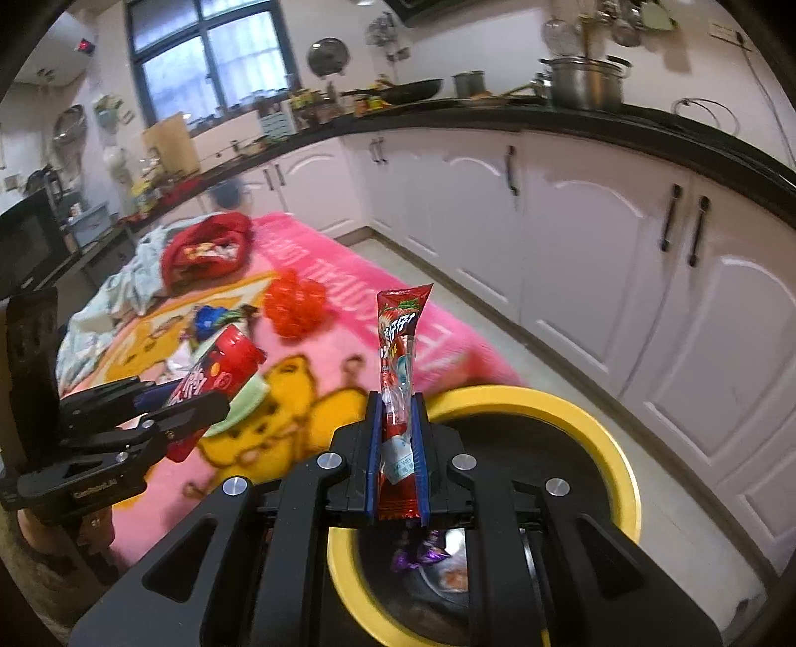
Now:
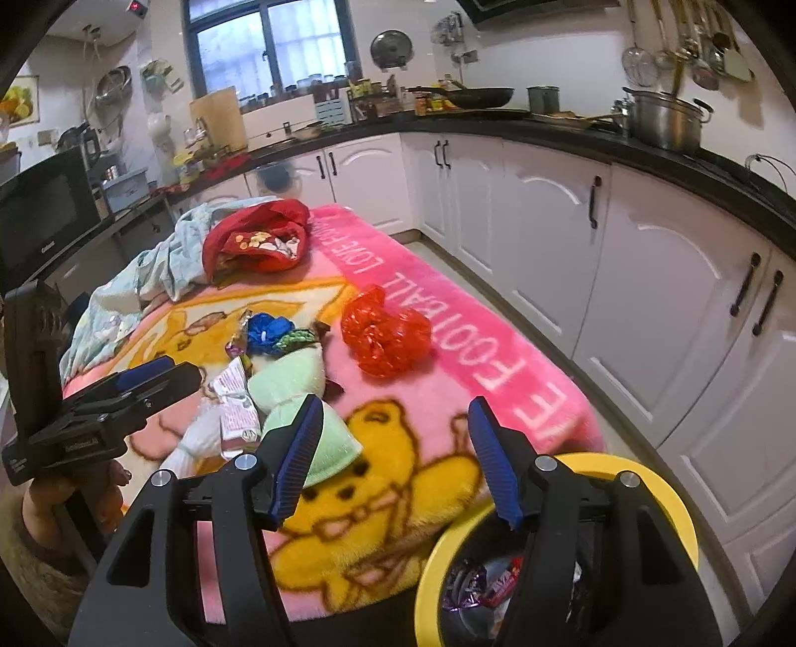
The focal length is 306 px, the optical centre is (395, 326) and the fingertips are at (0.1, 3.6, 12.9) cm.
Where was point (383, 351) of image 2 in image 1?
[289, 315]
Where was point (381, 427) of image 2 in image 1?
[290, 376]
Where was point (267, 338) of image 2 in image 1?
[210, 324]
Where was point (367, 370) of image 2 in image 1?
[283, 335]
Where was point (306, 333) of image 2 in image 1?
[234, 312]
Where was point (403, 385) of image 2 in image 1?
[310, 342]
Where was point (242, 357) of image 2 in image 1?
[190, 340]
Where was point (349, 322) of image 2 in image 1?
[266, 299]
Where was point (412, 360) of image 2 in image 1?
[316, 320]
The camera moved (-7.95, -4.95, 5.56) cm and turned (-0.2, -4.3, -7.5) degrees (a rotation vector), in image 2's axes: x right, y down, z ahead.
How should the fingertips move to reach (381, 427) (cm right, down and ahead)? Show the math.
Same point in image 1: (290, 376)
Lens distortion: too large to triangulate
Depth ~ 25.2 cm
Right of the camera ~ -1.2 cm
Down from the camera ~ 8.6 cm
Offset = (right, down, depth) - fingertips = (-1.2, 8.6, 25.2) - (0.1, 3.6, 12.9) = (-1.3, 5.0, 12.3) cm
Between the fingers? no
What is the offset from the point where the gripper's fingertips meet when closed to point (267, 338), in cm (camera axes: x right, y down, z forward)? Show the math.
Same point in image 1: (210, 324)
Lens distortion: too large to triangulate
Depth ~ 33.5 cm
Right of the camera ~ -14.9 cm
Down from the camera ~ 1.3 cm
Offset = (right, down, depth) - fingertips = (-14.9, 1.3, 33.5) - (0.1, 3.6, 12.9) = (-15.0, -2.3, 20.6) cm
Between the fingers? no
